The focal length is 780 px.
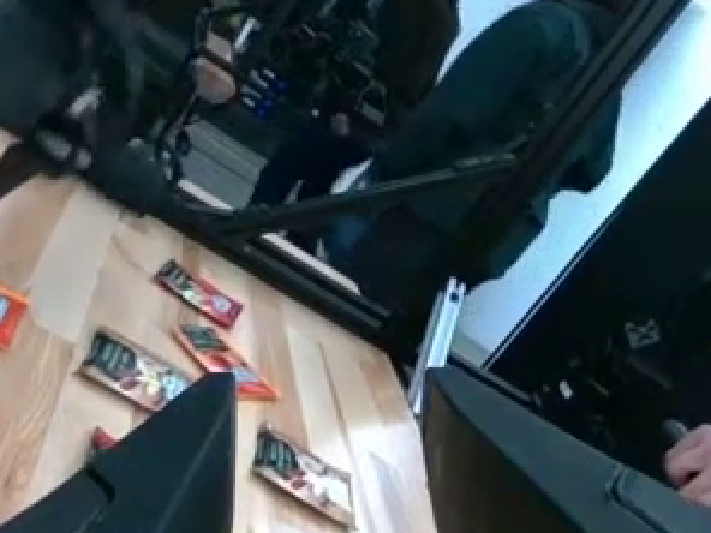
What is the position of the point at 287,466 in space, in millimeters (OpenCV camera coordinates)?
(-45, 128, 494)

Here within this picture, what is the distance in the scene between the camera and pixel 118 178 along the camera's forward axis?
0.398 metres

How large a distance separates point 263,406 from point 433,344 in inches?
11.02

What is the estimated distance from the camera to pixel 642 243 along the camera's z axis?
8.026 ft

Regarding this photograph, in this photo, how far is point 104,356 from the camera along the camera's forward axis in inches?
18.14

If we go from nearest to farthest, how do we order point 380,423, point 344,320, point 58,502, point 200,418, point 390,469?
point 58,502
point 200,418
point 390,469
point 380,423
point 344,320

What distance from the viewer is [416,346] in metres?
0.828

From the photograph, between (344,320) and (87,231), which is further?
(344,320)

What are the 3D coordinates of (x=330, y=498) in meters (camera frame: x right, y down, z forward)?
(-0.017, 0.148, 0.496)

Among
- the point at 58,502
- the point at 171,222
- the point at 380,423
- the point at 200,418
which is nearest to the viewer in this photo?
the point at 58,502

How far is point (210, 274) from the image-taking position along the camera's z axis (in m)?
0.698

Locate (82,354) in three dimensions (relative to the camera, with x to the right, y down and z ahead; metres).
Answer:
(-0.165, 0.053, 0.454)

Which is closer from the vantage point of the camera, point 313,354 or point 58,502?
point 58,502

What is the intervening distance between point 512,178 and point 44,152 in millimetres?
520

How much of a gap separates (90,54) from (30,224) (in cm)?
25.6

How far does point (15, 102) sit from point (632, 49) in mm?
595

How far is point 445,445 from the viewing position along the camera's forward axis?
96 mm

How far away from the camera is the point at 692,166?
246.4 centimetres

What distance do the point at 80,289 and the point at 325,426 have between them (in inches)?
8.16

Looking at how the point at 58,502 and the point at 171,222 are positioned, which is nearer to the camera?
the point at 58,502

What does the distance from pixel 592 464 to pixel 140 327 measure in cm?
48.5

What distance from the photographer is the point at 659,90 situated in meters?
3.498

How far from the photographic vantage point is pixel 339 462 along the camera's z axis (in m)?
0.554
